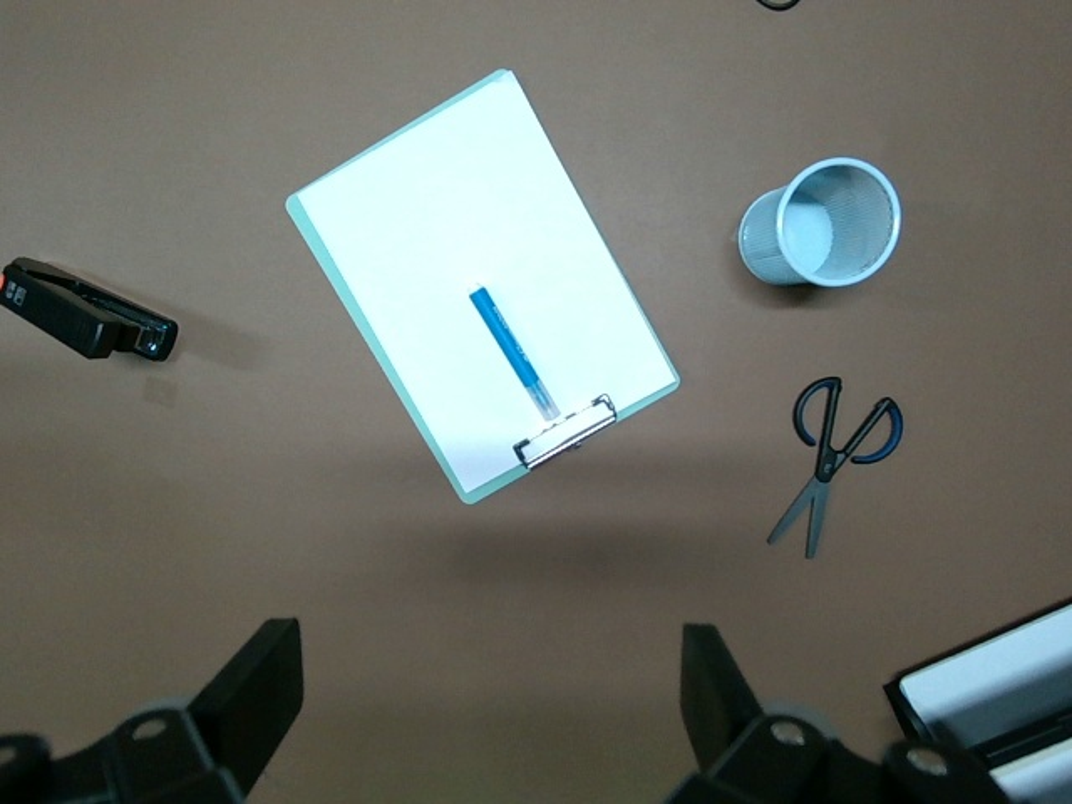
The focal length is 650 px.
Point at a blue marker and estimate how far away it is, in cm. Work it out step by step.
Pixel: (481, 300)
Edge pixels: (475, 289), (552, 417)
Size in the image = sqrt((552 - 475)**2 + (417 - 289)**2) = 149 px
Real size ~ 12.9 cm
Distance from the camera = focal length * real size / size in the image = 650 * 12.9 / 149 = 56.3 cm
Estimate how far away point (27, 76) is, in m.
0.545
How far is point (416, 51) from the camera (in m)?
0.542
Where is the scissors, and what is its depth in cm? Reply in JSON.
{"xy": [828, 461], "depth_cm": 57.4}
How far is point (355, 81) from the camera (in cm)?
54.5
